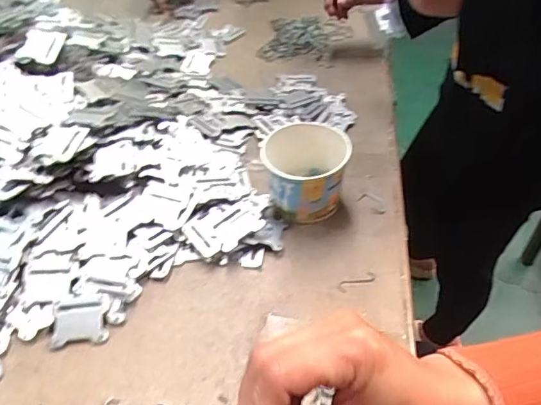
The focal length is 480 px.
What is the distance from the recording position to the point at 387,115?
68.2 centimetres

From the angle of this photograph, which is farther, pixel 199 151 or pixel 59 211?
pixel 199 151

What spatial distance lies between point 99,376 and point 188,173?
0.232 m

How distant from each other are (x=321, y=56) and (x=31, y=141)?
0.479m

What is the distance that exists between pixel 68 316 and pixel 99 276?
0.045m

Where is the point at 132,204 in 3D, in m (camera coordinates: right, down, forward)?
(-0.146, 0.002, 0.512)

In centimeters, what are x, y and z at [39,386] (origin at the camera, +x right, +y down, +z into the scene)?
(-19.6, 15.6, 41.0)

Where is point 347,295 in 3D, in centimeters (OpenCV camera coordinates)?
(7.5, 9.0, 46.6)

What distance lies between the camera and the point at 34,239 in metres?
0.482

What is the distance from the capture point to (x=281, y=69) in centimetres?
74.9

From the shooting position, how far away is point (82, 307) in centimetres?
44.9

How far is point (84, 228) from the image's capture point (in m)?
0.494

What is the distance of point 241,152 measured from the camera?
61.7 centimetres

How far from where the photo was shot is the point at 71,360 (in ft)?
1.399

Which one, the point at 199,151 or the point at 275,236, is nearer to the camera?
the point at 275,236

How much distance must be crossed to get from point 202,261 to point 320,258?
0.122 metres

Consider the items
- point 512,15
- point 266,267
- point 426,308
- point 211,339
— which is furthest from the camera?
point 426,308

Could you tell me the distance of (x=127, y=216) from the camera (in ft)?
1.648

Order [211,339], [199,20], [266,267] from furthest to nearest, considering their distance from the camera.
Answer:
[199,20] > [266,267] > [211,339]

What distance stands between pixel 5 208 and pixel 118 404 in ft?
0.762

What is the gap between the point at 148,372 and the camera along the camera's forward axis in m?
0.415

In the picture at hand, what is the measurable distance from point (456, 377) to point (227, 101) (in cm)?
51.0

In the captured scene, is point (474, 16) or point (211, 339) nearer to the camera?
point (211, 339)
